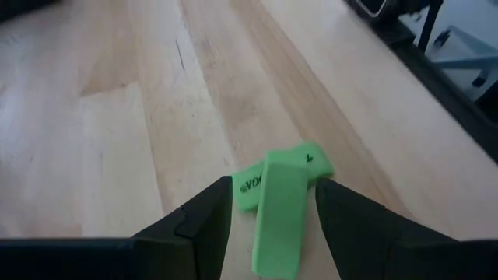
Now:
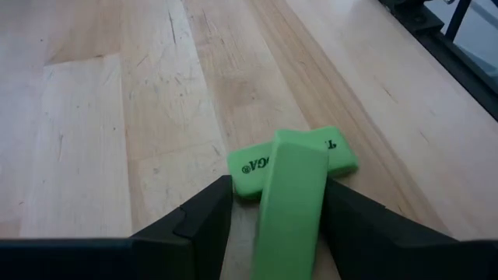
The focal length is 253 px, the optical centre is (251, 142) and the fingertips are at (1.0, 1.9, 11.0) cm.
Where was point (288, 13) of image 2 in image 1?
[278, 33]
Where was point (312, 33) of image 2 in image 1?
[300, 50]
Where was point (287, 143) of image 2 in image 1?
[274, 163]
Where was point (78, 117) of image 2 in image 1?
[112, 139]
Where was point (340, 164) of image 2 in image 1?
[317, 173]
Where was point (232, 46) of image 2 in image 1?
[232, 67]
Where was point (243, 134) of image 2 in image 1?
[247, 146]
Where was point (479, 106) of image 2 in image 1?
[446, 111]
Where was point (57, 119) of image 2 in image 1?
[97, 142]
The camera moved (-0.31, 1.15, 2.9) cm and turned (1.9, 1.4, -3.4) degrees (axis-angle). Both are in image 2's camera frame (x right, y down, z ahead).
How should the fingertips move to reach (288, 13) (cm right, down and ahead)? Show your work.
In image 1: (278, 33)
Lens distortion: small
With the camera's turn undone = (278, 33) rotated by (-1.9, -1.4, 3.4) degrees = (278, 45)
Shift in y = 45 − 13 = 32 px
Pixels from centre = 45 − 142 = -97 px
Depth = (focal length × move down − pixels from centre × move ahead) / shift = (253 × 1.15 − (-97) × 2.9) / 32 = (290.95 − (-281.3)) / 32 = 572.25 / 32 = 17.9 cm
Right of the camera = (x − centre x) × depth / focal length = (288 − 251) × 17.9 / 253 = 2.6 cm
Down from the camera = (y − centre y) × depth / focal length = (13 − 142) × 17.9 / 253 = -9.1 cm
Offset = (right, down, depth) − fingertips = (2.6, -9.1, 17.9) − (1.0, 1.9, 11.0) = (1.6, -11.0, 6.9) cm
If I closed now, would that point be between the fingertips? no
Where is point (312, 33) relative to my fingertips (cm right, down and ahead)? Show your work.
In image 1: (300, 50)
Lens distortion: small
With the camera's turn undone = (300, 50) rotated by (-1.9, -1.4, 3.4) degrees = (298, 63)
Shift in y = 63 − 33 = 30 px
Pixels from centre = 63 − 142 = -79 px
Depth = (focal length × move down − pixels from centre × move ahead) / shift = (253 × 1.15 − (-79) × 2.9) / 30 = (290.95 − (-229.1)) / 30 = 520.05 / 30 = 17.3 cm
Right of the camera = (x − centre x) × depth / focal length = (312 − 251) × 17.3 / 253 = 4.2 cm
Down from the camera = (y − centre y) × depth / focal length = (33 − 142) × 17.3 / 253 = -7.5 cm
Offset = (right, down, depth) − fingertips = (4.2, -7.5, 17.3) − (1.0, 1.9, 11.0) = (3.2, -9.4, 6.3) cm
If I closed now, would that point be between the fingertips? no
